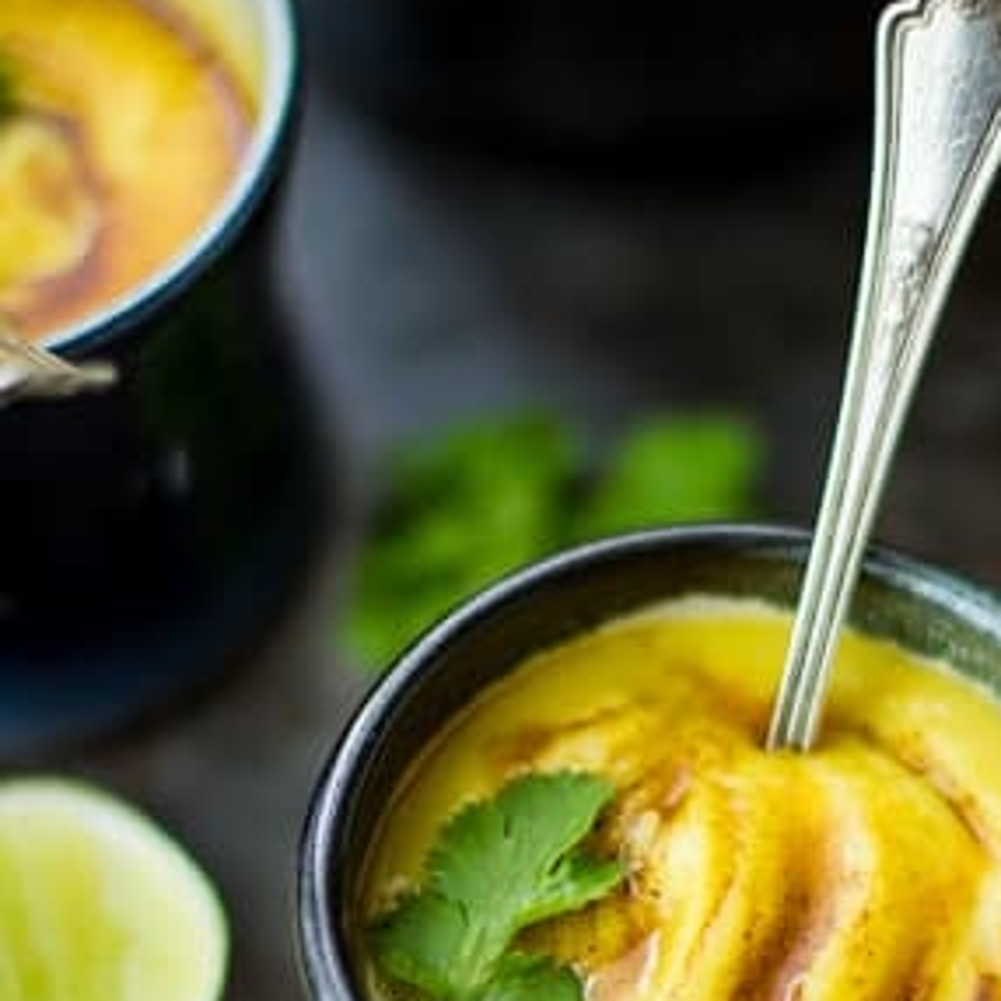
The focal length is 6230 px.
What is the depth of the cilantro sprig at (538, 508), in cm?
84.5
